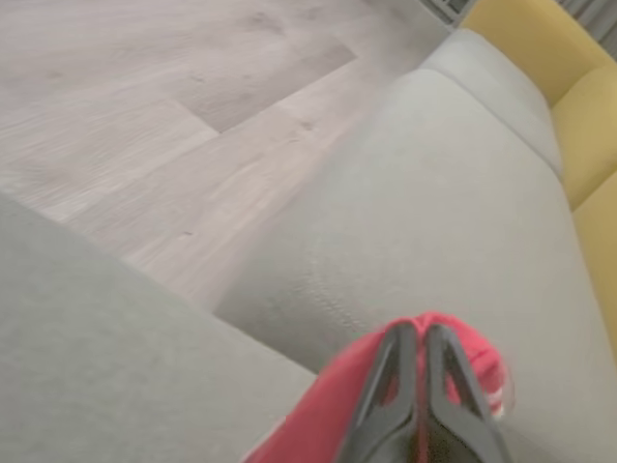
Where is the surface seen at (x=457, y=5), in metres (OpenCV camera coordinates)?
(1.019, -1.554, 3.524)

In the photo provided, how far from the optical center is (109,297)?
342 mm

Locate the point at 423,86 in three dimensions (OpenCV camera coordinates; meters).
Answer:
(0.266, -0.334, 1.179)

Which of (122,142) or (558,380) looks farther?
(122,142)

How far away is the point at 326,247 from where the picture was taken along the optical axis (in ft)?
1.79

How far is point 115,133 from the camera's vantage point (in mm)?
1061

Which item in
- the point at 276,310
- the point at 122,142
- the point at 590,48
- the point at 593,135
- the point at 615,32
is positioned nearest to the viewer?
the point at 276,310

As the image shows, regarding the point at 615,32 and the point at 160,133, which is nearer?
the point at 160,133

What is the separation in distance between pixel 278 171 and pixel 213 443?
1031 millimetres

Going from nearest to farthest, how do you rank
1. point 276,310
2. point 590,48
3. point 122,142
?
point 276,310, point 122,142, point 590,48

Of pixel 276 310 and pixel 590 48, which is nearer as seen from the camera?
pixel 276 310

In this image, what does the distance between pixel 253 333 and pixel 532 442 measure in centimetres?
32.0

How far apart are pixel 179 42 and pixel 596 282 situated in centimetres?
120.6

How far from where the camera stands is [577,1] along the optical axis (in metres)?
3.08

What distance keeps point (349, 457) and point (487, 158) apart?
1047mm

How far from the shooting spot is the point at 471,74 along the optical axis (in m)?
1.59

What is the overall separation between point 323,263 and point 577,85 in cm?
231.9

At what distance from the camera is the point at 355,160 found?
75.4cm

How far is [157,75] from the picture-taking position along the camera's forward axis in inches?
50.83

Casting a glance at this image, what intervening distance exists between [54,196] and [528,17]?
2354mm

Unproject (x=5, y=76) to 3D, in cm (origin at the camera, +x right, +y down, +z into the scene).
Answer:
(-51.3, -26.3, 101.7)

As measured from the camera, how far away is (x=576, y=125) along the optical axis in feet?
6.25

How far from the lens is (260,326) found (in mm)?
506
